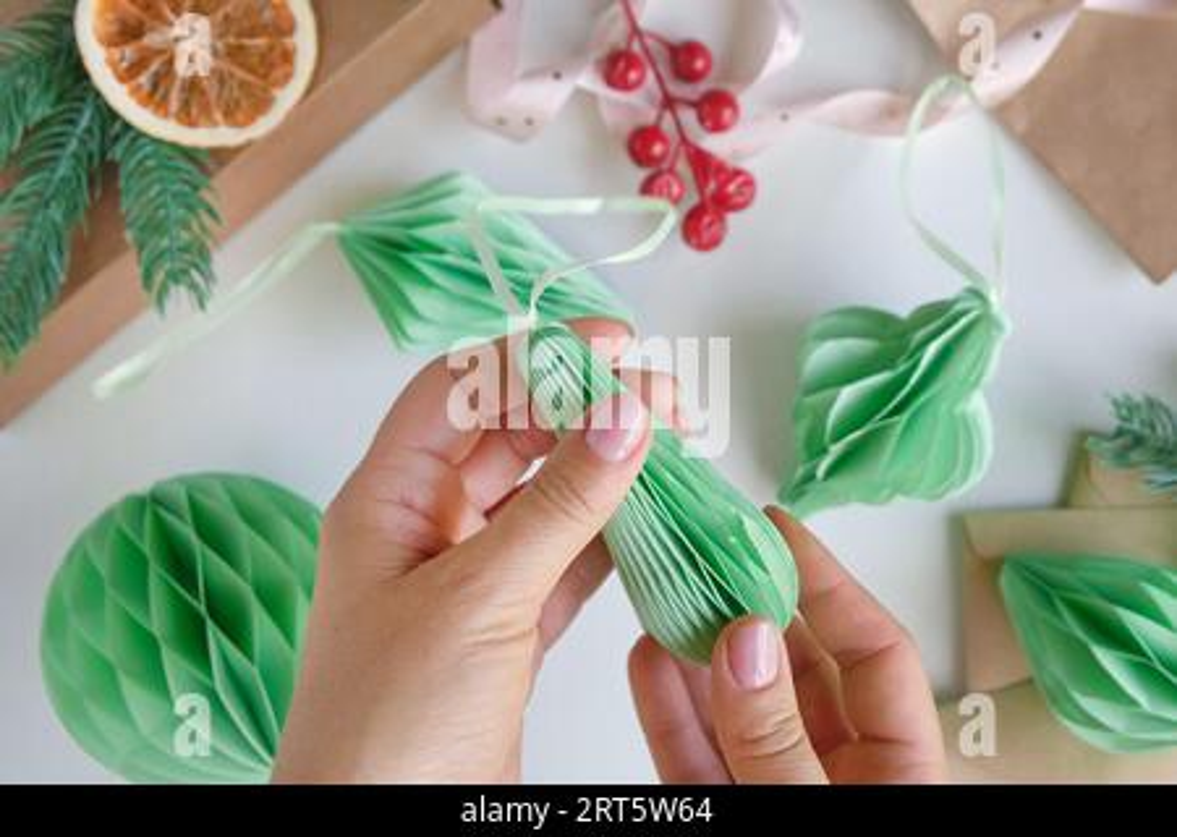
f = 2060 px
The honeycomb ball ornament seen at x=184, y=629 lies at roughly fifty-eight centimetres from the camera.
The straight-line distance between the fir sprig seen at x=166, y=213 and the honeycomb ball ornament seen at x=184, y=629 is twelve centimetres.
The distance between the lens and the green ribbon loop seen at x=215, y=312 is sixty-three centimetres.
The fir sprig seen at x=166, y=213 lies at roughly fifty-seven centimetres from the camera.
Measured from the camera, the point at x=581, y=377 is fifty centimetres away.
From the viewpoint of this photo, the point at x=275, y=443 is sixty-three centimetres away.
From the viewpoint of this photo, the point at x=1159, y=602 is fifty-nine centimetres away.
